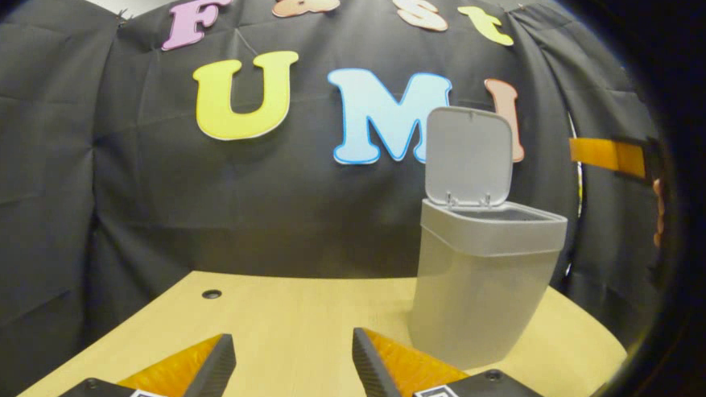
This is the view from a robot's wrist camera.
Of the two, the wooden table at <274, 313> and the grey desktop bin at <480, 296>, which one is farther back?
the wooden table
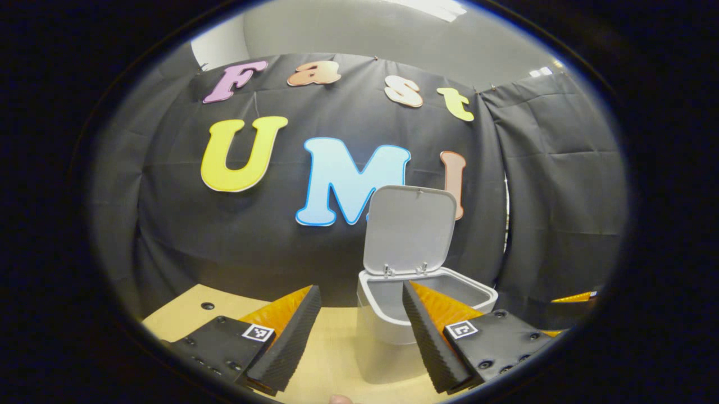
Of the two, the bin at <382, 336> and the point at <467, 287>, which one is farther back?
the point at <467, 287>
